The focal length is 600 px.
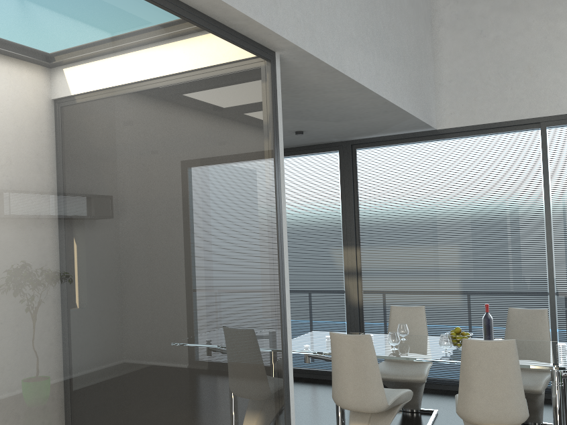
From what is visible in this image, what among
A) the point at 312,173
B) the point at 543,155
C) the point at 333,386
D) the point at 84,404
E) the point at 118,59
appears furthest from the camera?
the point at 312,173

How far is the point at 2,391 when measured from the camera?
169cm

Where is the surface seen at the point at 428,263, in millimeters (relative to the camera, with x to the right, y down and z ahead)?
(1524, 542, 6316)

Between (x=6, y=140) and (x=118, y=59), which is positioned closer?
(x=6, y=140)

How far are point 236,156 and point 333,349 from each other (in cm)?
190

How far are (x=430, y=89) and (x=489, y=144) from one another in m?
0.81

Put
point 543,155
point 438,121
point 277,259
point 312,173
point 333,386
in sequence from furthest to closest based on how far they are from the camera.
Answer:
point 312,173
point 438,121
point 543,155
point 333,386
point 277,259

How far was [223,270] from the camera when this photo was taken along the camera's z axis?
9.11ft

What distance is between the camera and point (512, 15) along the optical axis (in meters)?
5.96

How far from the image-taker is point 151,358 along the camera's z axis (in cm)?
229

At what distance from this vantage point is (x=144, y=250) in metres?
2.29

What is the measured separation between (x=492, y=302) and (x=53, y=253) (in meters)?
5.04

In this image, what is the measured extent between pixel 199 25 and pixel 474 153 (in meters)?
4.13

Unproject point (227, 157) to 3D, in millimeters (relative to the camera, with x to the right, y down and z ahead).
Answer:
(-272, -267, 2866)

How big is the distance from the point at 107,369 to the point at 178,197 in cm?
77

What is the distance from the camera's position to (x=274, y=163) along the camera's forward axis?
3.30 metres

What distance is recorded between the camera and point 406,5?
544cm

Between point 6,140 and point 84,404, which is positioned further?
point 84,404

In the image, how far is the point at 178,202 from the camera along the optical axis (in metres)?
2.50

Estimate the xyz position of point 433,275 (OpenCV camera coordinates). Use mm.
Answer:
(1567, 666, 6289)

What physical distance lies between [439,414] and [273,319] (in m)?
2.89

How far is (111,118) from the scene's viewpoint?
7.11 ft

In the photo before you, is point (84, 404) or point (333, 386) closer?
point (84, 404)
